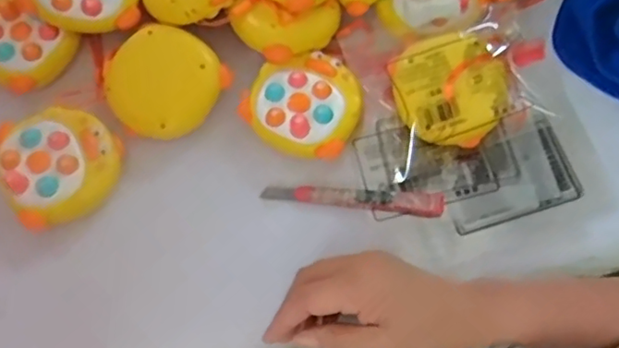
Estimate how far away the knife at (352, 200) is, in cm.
46.3
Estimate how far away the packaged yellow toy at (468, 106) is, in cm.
47.2
